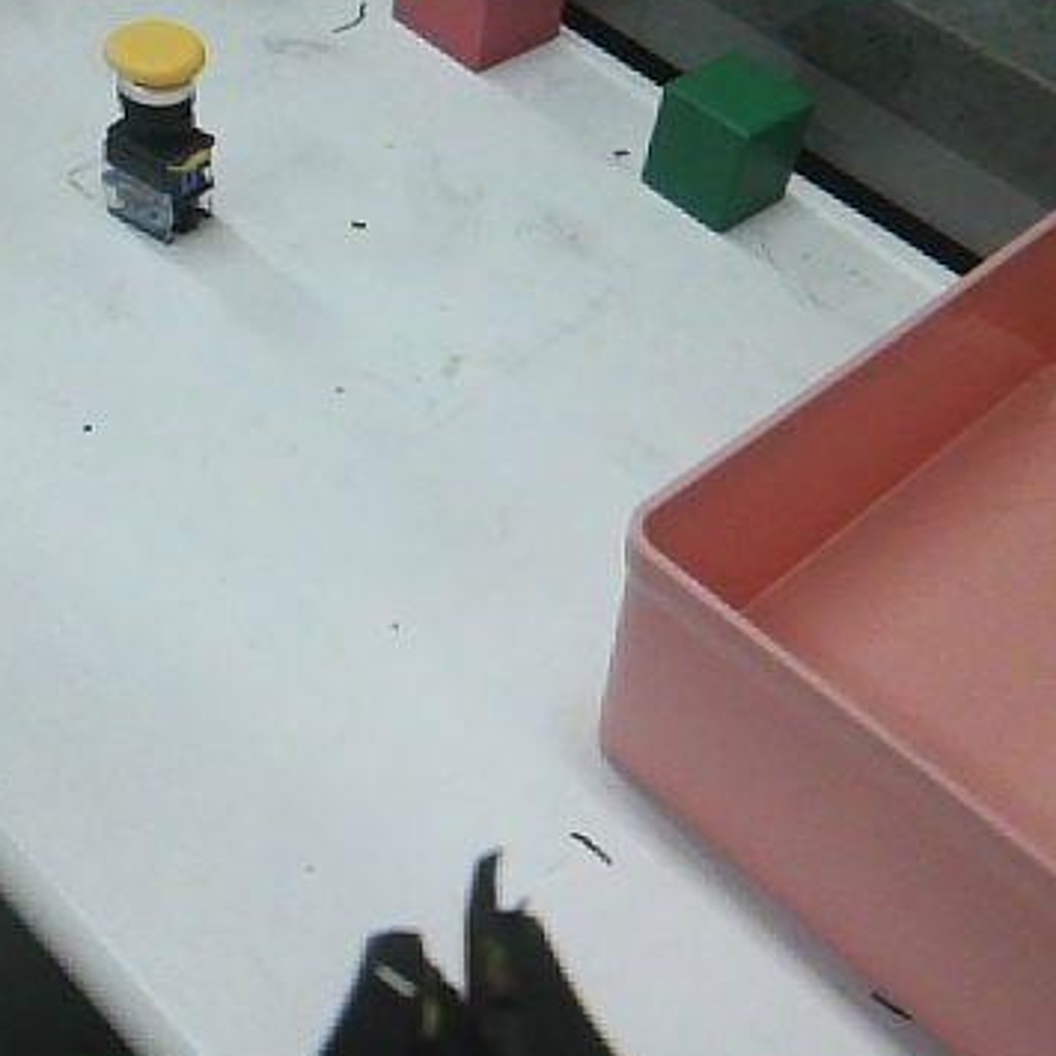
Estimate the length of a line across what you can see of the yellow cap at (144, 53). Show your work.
Real size ≈ 3.6 cm
Edges: (105, 53), (203, 53)
Size in pixels = 203 - 105 = 98 px
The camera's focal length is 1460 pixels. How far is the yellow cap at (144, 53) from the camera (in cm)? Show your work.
Depth = focal length · real size / size in pixels = 1460 · 3.6 / 98 = 53.6 cm
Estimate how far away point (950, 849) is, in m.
0.364
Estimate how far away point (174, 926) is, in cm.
41.6
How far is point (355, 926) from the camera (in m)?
0.423
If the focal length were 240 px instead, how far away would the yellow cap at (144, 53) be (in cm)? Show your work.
Depth = focal length · real size / size in pixels = 240 · 3.6 / 98 = 8.8 cm
